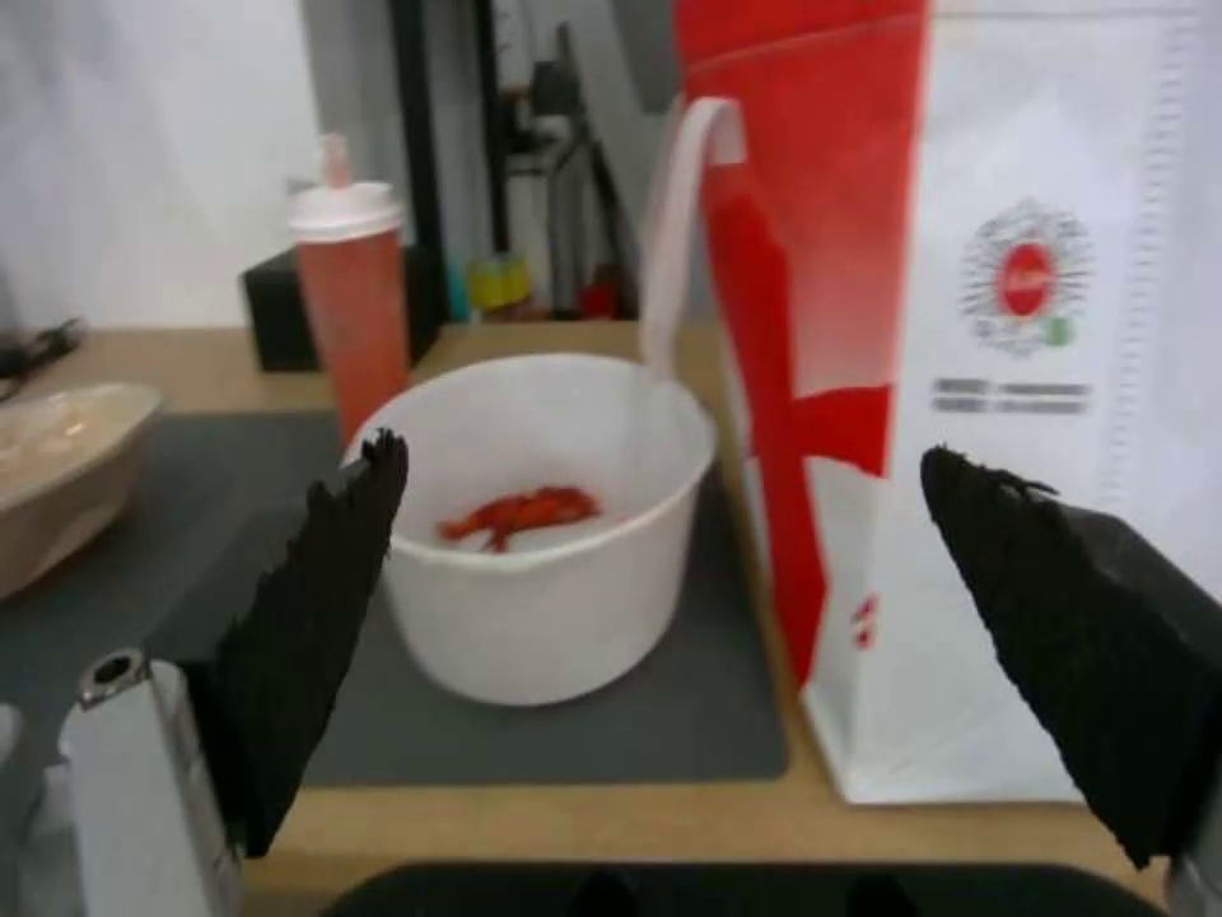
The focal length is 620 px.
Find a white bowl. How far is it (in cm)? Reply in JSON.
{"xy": [541, 622], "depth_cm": 32.3}
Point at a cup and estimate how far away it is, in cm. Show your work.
Position in the image: (345, 220)
Edge pixels: (303, 296), (402, 277)
Size in pixels = √((402 − 303)² + (296 − 277)²) = 101 px
Actual size ≈ 7.4 cm
Depth = focal length × actual size / size in pixels = 620 × 7.4 / 101 = 45.4 cm
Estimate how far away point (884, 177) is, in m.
0.245
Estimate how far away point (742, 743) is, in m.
0.348
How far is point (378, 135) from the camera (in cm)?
99.4
